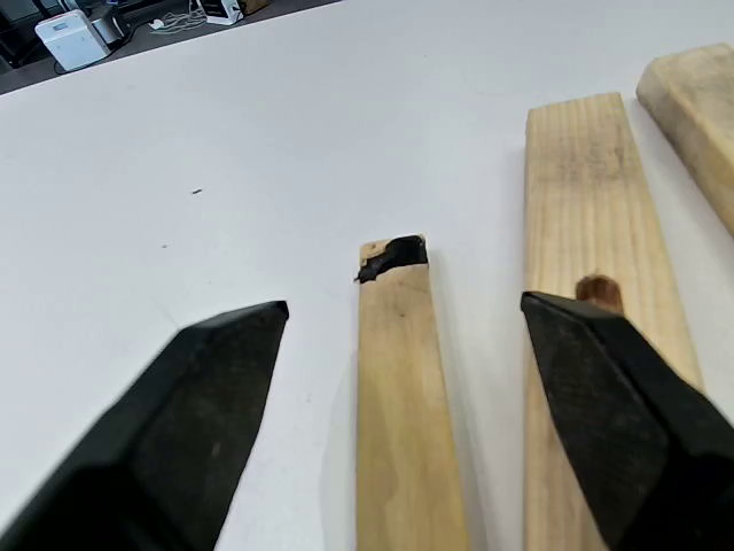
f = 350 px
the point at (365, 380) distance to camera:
11 centimetres
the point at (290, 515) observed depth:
11 centimetres
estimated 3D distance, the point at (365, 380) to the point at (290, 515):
5 centimetres
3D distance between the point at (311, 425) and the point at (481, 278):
9 centimetres
